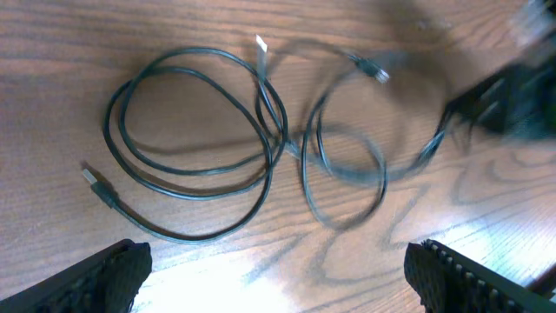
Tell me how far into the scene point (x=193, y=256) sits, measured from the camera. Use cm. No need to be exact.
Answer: around 24 centimeters
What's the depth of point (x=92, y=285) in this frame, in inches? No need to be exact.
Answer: around 3 inches
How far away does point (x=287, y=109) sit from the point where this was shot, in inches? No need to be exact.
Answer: around 12 inches
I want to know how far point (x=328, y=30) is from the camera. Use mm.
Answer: around 340 millimeters
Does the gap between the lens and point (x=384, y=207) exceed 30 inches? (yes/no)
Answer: no
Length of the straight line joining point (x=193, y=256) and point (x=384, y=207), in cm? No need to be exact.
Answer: around 22 centimeters
